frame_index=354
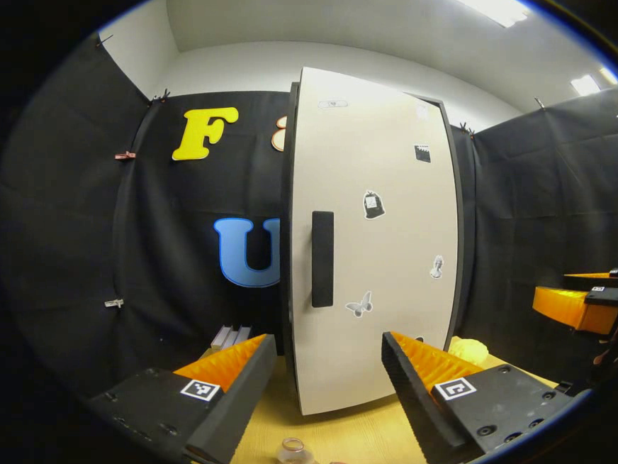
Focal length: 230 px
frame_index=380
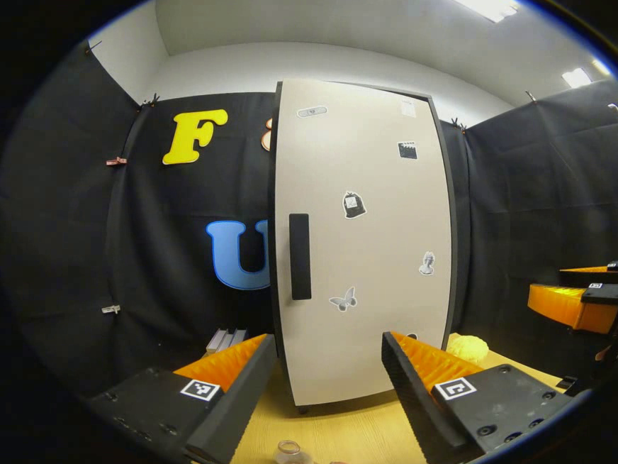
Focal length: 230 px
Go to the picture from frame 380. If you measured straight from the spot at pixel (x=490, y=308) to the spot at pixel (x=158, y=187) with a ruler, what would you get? about 1682 millimeters
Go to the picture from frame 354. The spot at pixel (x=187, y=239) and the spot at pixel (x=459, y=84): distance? about 1943 millimeters
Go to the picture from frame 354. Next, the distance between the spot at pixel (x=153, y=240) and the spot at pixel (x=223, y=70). about 1078 millimeters
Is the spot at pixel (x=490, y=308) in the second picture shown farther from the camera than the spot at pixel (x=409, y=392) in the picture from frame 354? yes
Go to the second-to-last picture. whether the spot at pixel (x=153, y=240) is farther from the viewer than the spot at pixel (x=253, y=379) yes
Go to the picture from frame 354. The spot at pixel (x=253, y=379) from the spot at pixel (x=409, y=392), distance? about 79 millimeters
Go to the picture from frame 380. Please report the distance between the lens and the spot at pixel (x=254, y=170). about 865 millimeters
